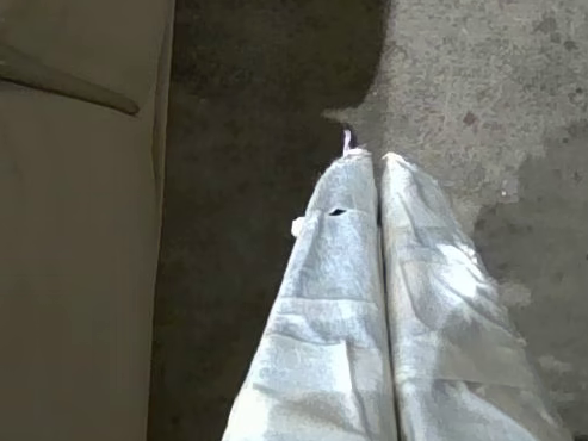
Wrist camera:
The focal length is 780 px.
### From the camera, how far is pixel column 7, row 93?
About 22.2 cm.

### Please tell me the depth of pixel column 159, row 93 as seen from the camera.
About 40.9 cm.

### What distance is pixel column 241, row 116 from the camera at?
About 57.6 cm.

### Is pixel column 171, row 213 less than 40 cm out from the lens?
No.

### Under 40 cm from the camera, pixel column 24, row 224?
Yes.

